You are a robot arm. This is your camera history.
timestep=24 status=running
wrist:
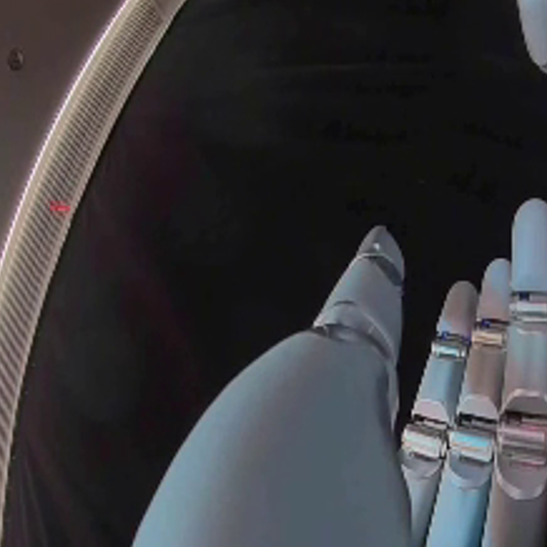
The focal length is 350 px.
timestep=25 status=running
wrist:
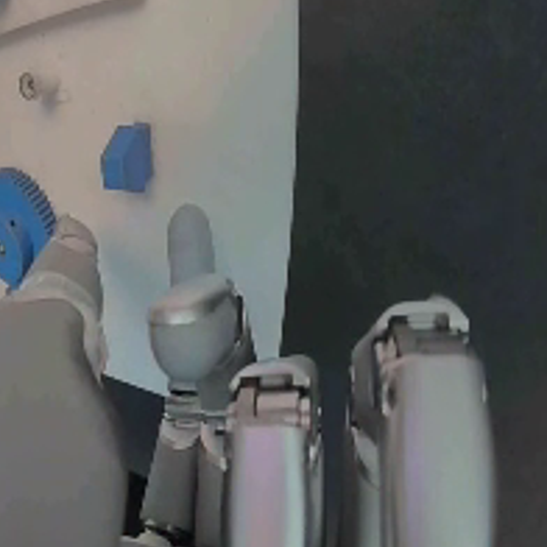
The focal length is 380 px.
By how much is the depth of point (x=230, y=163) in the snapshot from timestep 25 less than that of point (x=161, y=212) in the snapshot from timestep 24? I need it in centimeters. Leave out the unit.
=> 73.6
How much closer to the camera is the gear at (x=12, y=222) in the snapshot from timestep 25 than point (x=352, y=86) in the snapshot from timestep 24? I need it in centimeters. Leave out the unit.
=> 56.7
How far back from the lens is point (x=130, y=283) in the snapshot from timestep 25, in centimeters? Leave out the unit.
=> 17.9
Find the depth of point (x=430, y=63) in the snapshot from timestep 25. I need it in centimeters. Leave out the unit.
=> 12.1
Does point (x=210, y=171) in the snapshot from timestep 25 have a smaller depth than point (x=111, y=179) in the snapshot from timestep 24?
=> Yes
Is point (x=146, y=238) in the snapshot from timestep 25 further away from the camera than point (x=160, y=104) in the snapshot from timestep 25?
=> Yes
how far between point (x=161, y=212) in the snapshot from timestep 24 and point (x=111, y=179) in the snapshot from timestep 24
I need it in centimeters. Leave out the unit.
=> 34.6
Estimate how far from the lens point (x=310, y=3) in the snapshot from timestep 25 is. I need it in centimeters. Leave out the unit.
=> 11.9
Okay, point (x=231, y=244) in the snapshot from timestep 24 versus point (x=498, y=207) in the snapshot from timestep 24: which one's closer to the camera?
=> point (x=498, y=207) in the snapshot from timestep 24
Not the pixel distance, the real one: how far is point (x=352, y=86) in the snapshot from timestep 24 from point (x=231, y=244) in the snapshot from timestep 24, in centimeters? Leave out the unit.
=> 37.9
